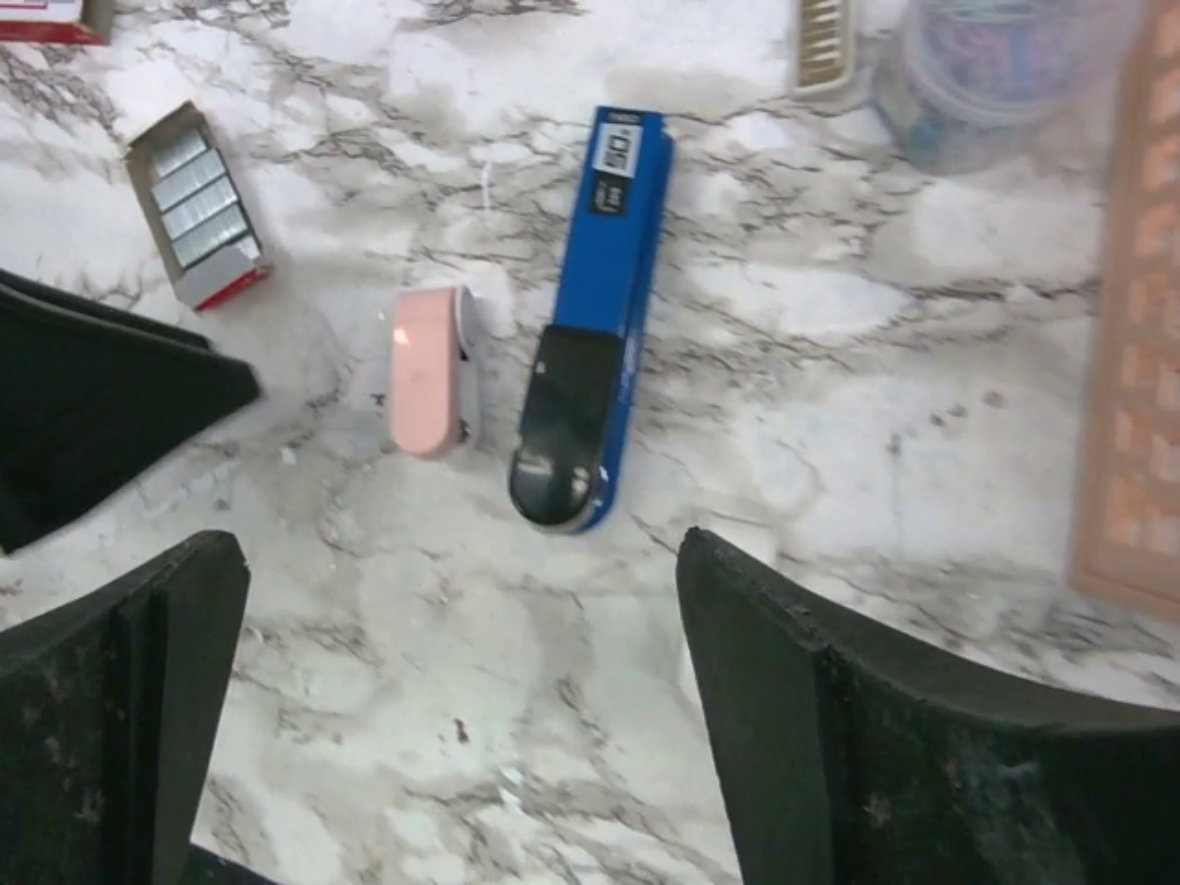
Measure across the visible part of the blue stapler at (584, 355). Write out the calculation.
True size ≈ 14.4 cm
Edge pixels: (553, 530), (629, 109)
Size in pixels = sqrt((629 - 553)^2 + (530 - 109)^2) = 428 px
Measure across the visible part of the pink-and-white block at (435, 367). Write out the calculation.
True size ≈ 6.2 cm
Edge pixels: (435, 288), (435, 456)
Size in pixels = 456 - 288 = 168 px
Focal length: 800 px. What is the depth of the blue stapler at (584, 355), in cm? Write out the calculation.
Depth = focal length * true size / size in pixels = 800 * 14.4 / 428 = 26.9 cm
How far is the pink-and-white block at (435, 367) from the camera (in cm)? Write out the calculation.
Depth = focal length * true size / size in pixels = 800 * 6.2 / 168 = 29.5 cm
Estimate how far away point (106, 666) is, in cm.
9.6
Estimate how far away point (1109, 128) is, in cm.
26.7
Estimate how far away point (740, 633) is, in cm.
11.3
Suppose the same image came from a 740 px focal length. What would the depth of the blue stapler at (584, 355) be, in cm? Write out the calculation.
Depth = focal length * true size / size in pixels = 740 * 14.4 / 428 = 24.9 cm
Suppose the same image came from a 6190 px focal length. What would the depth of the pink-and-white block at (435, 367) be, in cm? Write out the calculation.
Depth = focal length * true size / size in pixels = 6190 * 6.2 / 168 = 228.4 cm
